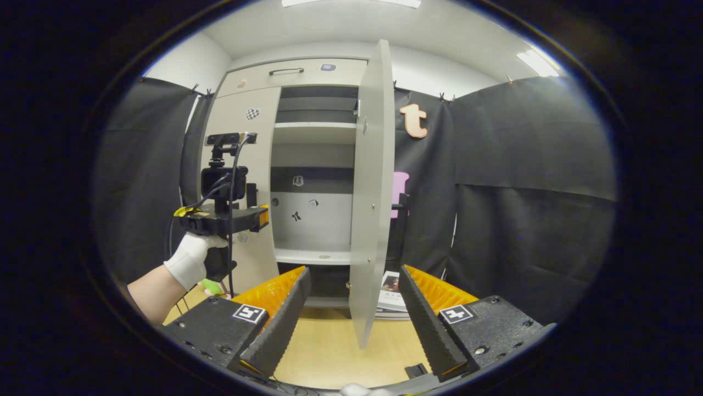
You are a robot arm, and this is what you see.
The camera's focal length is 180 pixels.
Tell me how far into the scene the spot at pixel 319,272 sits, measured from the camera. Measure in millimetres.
about 793 millimetres

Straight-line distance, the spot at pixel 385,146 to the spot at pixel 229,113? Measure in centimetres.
about 50.9 centimetres

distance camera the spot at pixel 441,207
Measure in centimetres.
about 110.2 centimetres

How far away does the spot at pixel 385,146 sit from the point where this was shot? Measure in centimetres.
about 20.5 centimetres

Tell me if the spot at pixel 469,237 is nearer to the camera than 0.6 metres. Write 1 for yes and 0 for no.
0

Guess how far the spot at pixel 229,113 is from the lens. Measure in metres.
about 0.376 metres

